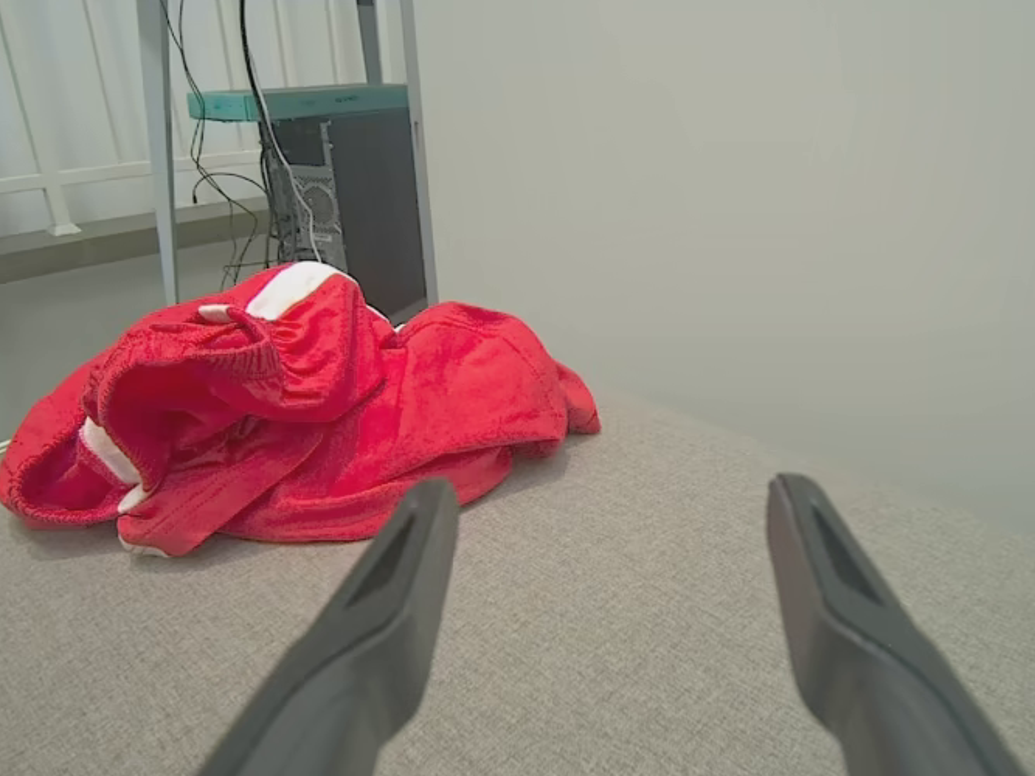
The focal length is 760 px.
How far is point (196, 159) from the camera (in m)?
2.394
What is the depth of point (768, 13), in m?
0.636
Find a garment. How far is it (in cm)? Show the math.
Pixel: (292, 418)
Endpoints: (6, 507), (533, 332)
Size in the image = √((533 − 6)² + (507 − 332)²) = 555 px
Physical size ≈ 26.2 cm
Distance from the camera = focal length × physical size / size in the image = 760 × 26.2 / 555 = 35.9 cm
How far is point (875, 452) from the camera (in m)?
0.694
